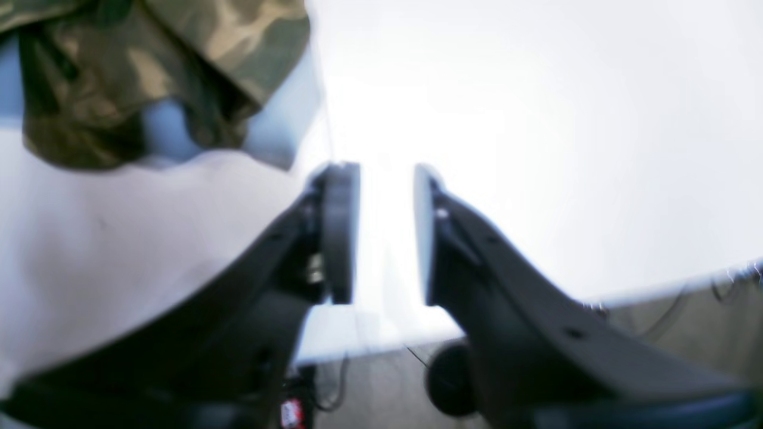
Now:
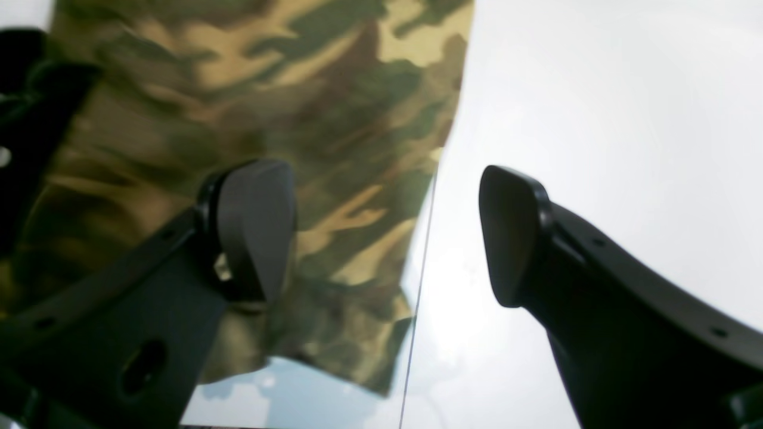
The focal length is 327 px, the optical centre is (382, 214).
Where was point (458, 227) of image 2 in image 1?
[374, 112]
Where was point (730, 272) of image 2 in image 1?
[678, 95]
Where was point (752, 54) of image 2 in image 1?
out of view
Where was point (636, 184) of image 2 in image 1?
[551, 26]
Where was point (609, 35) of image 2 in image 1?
out of view
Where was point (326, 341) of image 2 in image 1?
hidden
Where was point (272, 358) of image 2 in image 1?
hidden
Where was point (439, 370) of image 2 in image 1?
[396, 264]
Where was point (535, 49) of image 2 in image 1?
out of view
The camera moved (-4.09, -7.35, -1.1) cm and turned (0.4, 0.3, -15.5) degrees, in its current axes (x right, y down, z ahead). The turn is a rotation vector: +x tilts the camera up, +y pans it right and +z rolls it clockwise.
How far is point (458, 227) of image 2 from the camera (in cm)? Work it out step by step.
In image 1: (374, 112)
Lens distortion: small
Without the rotation = (374, 112) rotated by (-0.4, -0.3, 15.5) degrees = (400, 116)
Disparity in y = 116 - 227 = -111 px
Pixels from centre = 116 - 214 = -98 px
Depth = (focal length * move down - pixels from centre * move ahead) / disparity = (327 * (-7.35) - (-98) * (-1.1)) / (-111) = (-2403.45 - 107.8) / (-111) = -2511.25 / (-111) = 22.6 cm
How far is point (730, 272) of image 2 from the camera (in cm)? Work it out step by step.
In image 1: (678, 95)
Lens distortion: small
Without the rotation = (678, 95) rotated by (-0.4, -0.3, 15.5) degrees = (695, 181)
Disparity in y = 181 - 272 = -91 px
Pixels from centre = 181 - 214 = -33 px
Depth = (focal length * move down - pixels from centre * move ahead) / disparity = (327 * (-7.35) - (-33) * (-1.1)) / (-91) = (-2403.45 - 36.3) / (-91) = -2439.75 / (-91) = 26.8 cm
